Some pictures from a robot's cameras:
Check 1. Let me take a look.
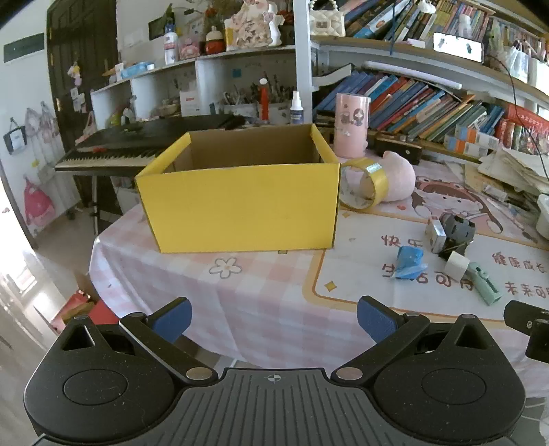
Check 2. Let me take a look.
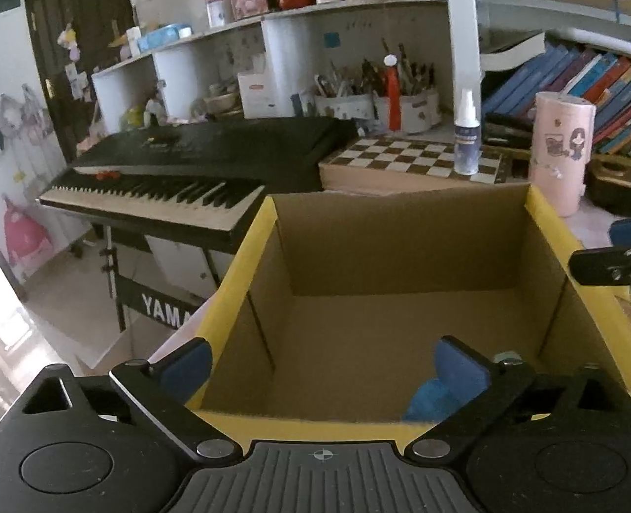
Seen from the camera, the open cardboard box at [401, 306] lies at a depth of 36.0 centimeters.
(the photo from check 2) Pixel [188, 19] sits 100.3 centimeters from the camera.
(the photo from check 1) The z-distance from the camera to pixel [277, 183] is 28.2 centimeters.
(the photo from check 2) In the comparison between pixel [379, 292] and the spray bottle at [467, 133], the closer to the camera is pixel [379, 292].
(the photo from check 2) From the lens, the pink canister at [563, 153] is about 39.5 centimeters away.
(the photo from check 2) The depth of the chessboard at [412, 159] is 54.1 centimeters.
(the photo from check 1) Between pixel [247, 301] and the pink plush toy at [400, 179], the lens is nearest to pixel [247, 301].
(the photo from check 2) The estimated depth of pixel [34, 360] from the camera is 143.9 centimeters.
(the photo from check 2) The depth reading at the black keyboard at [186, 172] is 72.5 centimeters.
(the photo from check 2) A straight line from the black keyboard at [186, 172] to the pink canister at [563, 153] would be 68.4 centimeters long.
